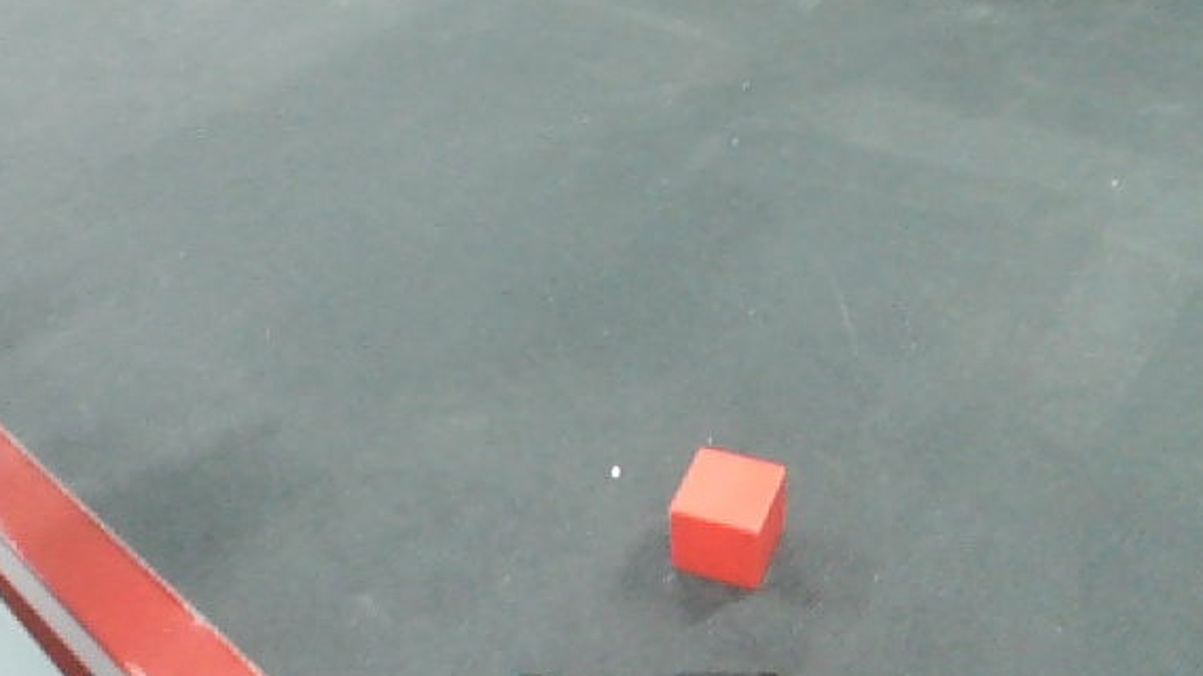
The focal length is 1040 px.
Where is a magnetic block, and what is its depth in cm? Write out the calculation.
Location: (729, 507)
Endpoints: (710, 576), (743, 456)
Size in pixels = √((743 - 710)² + (576 - 456)²) = 124 px
Physical size ≈ 4.7 cm
Depth = focal length · physical size / size in pixels = 1040 · 4.7 / 124 = 39.4 cm
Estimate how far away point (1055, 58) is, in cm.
67.1
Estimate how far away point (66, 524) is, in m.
0.443
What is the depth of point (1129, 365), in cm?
46.7
